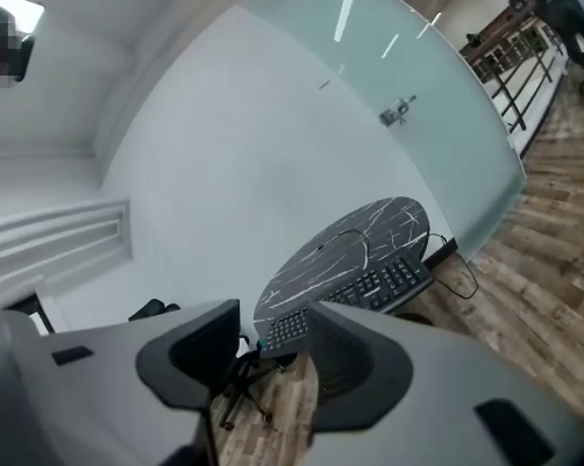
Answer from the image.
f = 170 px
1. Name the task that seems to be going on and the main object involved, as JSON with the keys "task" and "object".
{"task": "picking up or placing an object with the gripper", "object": "keyboard"}
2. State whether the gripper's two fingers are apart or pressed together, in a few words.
Apart, with a gap between
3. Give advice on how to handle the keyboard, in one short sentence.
Hold it by its edges and avoid pressing the keys or tugging on any cable.
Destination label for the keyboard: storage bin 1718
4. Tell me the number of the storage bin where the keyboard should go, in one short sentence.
The keyboard should go in storage bin 1718.
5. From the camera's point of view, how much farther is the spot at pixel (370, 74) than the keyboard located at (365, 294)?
Approximately 40.5 cm.
